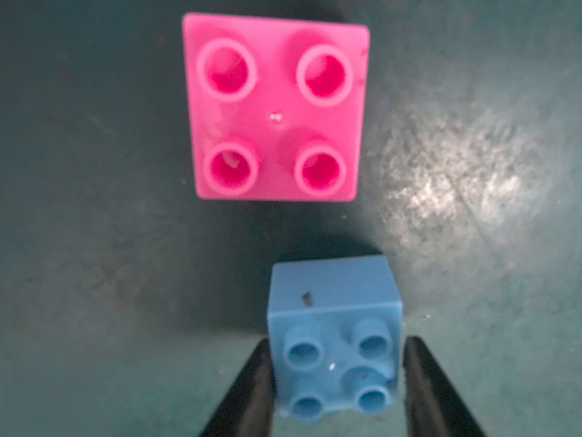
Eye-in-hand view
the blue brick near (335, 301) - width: 3.1 cm.
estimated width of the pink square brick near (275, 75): 3.1 cm.
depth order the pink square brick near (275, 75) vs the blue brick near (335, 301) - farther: The blue brick.
